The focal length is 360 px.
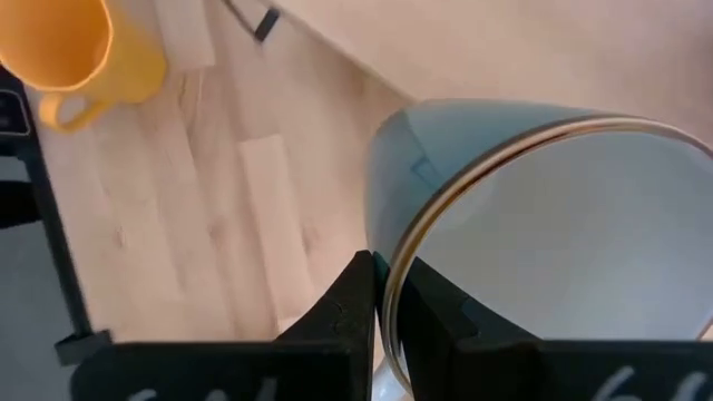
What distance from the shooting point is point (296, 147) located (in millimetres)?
365

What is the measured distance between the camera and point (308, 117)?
362mm

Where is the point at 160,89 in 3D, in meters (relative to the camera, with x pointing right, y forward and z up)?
(-0.191, 0.357, 0.112)

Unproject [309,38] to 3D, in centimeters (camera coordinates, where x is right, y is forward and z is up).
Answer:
(-4.3, 35.5, 16.2)

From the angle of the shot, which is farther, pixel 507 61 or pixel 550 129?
pixel 507 61

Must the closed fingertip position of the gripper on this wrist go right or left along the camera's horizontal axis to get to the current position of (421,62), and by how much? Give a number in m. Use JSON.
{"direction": "right", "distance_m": 0.031}

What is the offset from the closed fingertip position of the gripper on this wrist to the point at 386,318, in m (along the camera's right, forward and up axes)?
(-0.003, -0.022, -0.009)

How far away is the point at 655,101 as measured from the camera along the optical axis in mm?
223

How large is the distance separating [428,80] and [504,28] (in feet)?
0.183

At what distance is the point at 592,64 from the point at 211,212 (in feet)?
1.121

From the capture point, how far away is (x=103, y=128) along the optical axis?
35.9 cm

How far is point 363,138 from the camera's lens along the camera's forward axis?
36.5 cm

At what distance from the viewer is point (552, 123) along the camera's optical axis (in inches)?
3.44

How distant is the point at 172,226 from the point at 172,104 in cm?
12.3

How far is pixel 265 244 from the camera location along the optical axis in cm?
37.4

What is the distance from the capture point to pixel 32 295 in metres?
0.373

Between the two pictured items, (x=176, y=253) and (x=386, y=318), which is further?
(x=176, y=253)

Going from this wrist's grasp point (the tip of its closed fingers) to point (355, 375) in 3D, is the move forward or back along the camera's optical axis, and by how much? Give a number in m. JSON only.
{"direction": "back", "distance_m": 0.062}

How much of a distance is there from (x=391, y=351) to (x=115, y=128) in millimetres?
383

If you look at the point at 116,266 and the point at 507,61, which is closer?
the point at 507,61

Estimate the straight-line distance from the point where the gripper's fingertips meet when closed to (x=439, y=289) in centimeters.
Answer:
3.2

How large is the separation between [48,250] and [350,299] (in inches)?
16.97

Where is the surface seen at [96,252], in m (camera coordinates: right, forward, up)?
(-0.265, 0.370, -0.051)

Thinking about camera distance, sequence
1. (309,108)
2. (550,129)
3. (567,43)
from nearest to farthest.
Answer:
(550,129) < (567,43) < (309,108)

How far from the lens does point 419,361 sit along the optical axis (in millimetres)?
80

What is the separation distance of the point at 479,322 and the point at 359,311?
2.2cm

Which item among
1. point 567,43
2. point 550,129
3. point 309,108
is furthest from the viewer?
point 309,108
